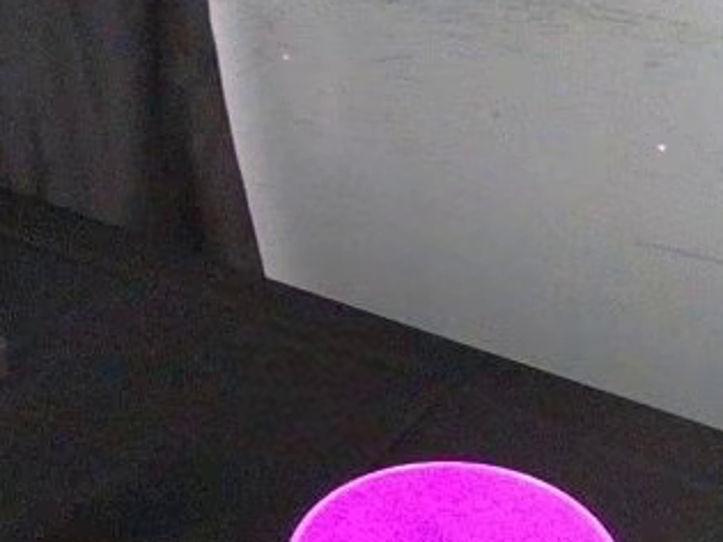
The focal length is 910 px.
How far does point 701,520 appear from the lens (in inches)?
16.43

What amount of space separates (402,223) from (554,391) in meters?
0.457

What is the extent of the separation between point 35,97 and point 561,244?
1.782 feet

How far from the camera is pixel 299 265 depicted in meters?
1.074

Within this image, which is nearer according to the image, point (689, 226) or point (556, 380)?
point (556, 380)

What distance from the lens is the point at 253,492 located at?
456mm

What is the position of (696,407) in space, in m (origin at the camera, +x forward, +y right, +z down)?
(0.826, 0.310, 0.127)

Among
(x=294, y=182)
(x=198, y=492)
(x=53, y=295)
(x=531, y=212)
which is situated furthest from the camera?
(x=294, y=182)

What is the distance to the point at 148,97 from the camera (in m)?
0.926

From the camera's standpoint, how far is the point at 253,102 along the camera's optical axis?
39.58 inches

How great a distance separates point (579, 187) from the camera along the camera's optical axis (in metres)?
0.803

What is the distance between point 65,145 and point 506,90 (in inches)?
18.10

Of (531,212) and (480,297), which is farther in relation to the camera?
(480,297)

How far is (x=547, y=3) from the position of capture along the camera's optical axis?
754 millimetres

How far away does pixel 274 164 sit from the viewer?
3.371ft

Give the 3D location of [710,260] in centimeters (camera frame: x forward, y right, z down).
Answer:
(75.8, 29.6, -0.9)

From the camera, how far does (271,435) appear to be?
49.5 cm

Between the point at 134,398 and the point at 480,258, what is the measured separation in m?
0.456

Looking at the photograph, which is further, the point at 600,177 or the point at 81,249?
the point at 600,177

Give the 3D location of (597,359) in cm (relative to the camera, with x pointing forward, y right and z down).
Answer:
(86.9, 22.9, 8.6)

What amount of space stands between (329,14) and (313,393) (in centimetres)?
49.1

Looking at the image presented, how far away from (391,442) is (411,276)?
1.638 ft

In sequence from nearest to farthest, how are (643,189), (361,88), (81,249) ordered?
(81,249), (643,189), (361,88)
